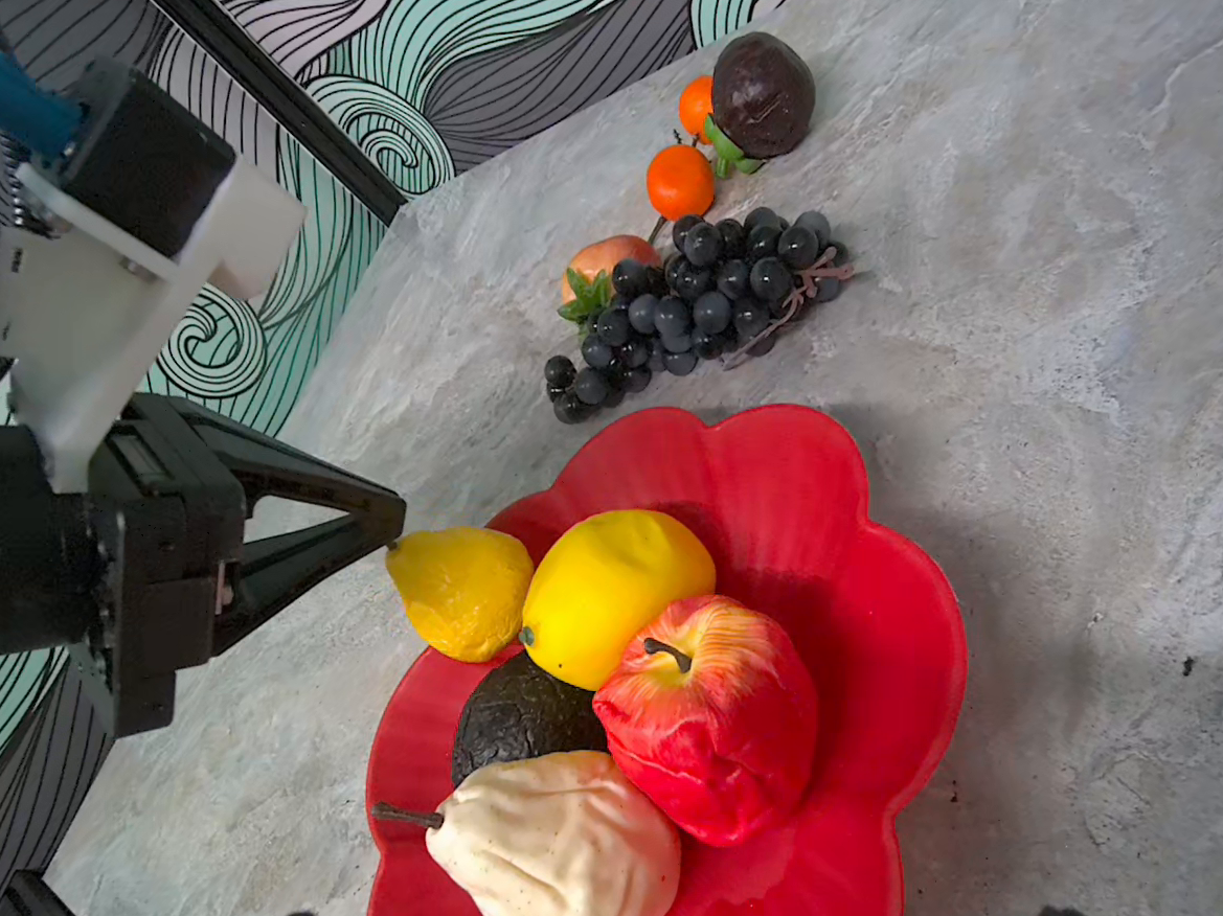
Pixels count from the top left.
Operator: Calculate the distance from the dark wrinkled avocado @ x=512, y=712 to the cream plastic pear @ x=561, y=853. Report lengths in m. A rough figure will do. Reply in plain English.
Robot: Between the dark wrinkled avocado @ x=512, y=712 and the cream plastic pear @ x=561, y=853, the distance is 0.07 metres.
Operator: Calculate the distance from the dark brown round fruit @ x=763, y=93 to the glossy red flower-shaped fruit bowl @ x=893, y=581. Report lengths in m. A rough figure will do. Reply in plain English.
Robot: Between the dark brown round fruit @ x=763, y=93 and the glossy red flower-shaped fruit bowl @ x=893, y=581, the distance is 0.31 metres.
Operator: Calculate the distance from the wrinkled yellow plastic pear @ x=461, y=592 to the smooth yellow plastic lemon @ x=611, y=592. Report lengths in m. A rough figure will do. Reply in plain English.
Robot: Between the wrinkled yellow plastic pear @ x=461, y=592 and the smooth yellow plastic lemon @ x=611, y=592, the distance is 0.08 metres.
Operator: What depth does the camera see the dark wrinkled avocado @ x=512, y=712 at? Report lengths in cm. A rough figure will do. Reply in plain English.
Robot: The z-distance from the camera to the dark wrinkled avocado @ x=512, y=712 is 28 centimetres.
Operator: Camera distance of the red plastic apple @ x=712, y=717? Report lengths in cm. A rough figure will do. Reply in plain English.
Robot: Relative to the camera, the red plastic apple @ x=712, y=717 sits at a depth of 20 centimetres.
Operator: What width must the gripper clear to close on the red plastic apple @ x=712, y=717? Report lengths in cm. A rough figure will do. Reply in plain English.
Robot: The red plastic apple @ x=712, y=717 is roughly 7 centimetres across.
